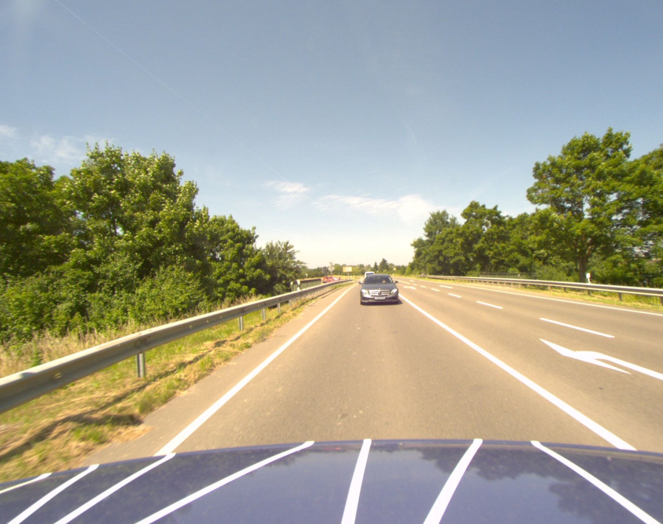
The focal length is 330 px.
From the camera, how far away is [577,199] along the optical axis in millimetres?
21076

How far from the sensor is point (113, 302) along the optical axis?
1314cm

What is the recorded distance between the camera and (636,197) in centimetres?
1525

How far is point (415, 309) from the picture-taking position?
13.6 metres

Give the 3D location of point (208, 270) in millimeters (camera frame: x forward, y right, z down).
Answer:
(19437, -6786, 515)

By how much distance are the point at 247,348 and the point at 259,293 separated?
26443 millimetres

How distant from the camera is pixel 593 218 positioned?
1892 centimetres

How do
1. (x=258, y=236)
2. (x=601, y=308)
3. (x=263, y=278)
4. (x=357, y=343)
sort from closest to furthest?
(x=357, y=343) → (x=601, y=308) → (x=263, y=278) → (x=258, y=236)

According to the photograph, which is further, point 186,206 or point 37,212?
point 186,206

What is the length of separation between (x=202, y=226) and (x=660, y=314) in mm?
19127

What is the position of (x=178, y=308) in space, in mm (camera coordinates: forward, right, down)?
(13983, -6077, 1915)

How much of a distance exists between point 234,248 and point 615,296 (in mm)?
27176

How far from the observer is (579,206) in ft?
62.2

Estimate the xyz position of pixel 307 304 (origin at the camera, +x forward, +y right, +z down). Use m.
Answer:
(17.10, -1.13, 2.21)

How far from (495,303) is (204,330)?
12932 mm

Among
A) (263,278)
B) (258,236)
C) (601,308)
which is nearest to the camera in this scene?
(601,308)

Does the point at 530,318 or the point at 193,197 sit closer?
the point at 530,318

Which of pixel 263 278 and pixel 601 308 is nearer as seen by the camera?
pixel 601 308

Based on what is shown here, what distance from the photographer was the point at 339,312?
547 inches

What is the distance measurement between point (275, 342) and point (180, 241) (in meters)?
11.3

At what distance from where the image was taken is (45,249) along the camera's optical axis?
532 inches

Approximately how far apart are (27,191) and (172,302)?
6367 mm

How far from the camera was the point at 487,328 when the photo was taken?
8.55 m
